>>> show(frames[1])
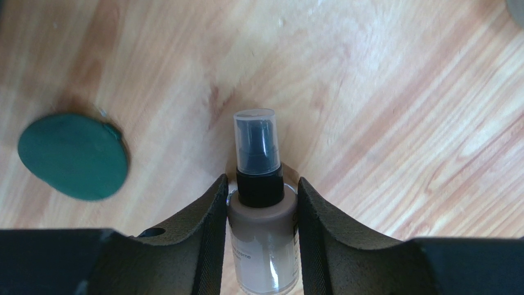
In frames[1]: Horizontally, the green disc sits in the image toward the left.
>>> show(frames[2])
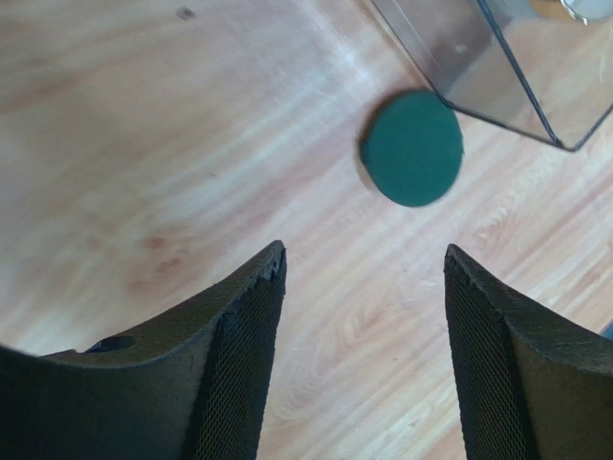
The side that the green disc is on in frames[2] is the right.
